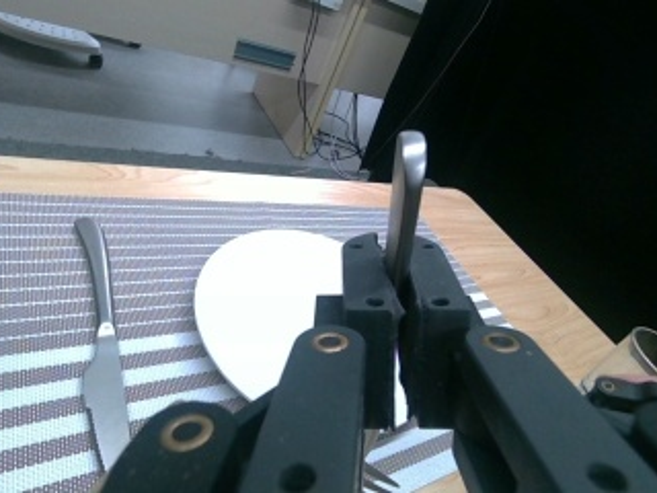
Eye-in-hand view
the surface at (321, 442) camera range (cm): 5.2
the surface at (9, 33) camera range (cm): 154.5
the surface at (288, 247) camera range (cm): 40.5
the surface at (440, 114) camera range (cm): 154.2
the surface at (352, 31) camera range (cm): 155.6
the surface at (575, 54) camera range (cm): 126.8
